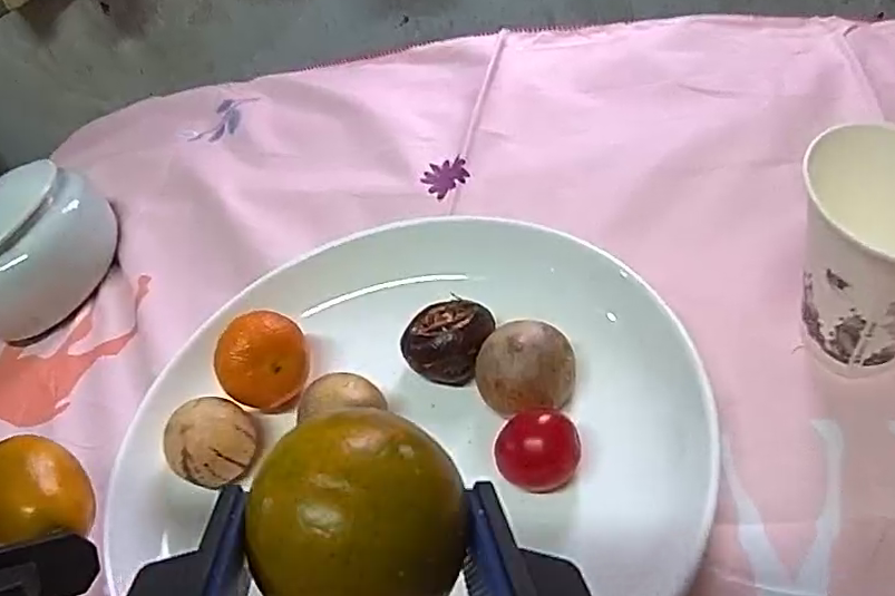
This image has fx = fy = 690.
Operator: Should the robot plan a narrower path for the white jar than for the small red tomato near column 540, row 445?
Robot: No.
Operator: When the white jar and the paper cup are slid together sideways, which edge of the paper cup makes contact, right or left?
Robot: Left.
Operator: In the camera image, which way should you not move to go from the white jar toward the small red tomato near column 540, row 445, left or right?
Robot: Left.
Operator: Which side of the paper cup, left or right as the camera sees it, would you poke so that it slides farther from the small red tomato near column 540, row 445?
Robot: Left.
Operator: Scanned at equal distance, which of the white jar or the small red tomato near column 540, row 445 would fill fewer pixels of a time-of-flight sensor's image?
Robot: The small red tomato.
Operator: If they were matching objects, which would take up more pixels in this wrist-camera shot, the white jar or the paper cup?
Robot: The paper cup.
